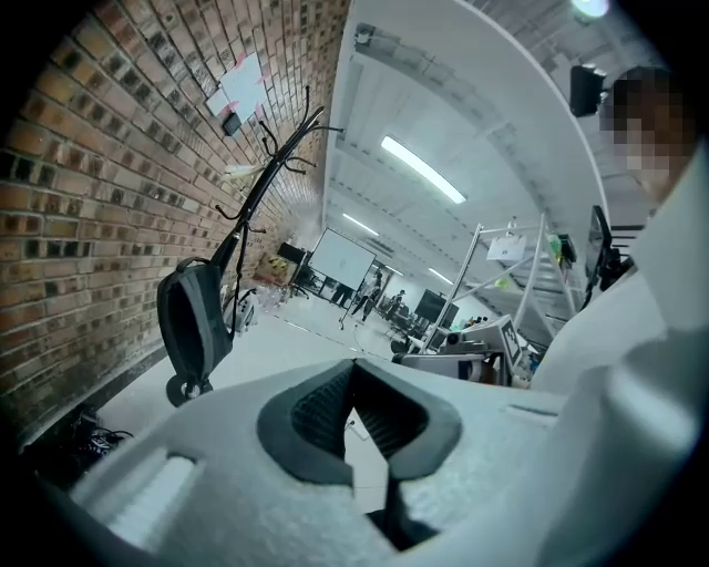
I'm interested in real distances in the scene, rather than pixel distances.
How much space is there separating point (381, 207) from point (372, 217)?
0.413 metres

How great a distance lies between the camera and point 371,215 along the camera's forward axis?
422.8cm

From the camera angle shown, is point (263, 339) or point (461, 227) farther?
point (461, 227)

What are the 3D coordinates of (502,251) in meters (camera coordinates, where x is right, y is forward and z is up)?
(1.154, 1.041, 0.233)

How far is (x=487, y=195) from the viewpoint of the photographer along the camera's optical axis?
177.4 centimetres

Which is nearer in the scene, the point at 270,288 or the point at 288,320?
the point at 270,288

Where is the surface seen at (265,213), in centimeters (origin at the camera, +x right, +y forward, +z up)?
(-84.3, 142.0, 65.6)

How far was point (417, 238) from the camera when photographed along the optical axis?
4194mm

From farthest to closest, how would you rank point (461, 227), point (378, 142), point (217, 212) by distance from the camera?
point (461, 227), point (378, 142), point (217, 212)

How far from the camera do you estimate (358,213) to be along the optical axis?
427.8 centimetres

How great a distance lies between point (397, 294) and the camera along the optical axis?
4.389 m

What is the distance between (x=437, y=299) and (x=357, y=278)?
2.129 m

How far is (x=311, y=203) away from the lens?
289.0 cm

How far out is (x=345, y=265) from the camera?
3360mm

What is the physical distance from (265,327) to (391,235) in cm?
371.6

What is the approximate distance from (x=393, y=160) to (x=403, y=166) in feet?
0.603

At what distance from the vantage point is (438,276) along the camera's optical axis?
4364mm

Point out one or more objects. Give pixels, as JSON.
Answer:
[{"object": "backpack", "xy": [191, 316]}]
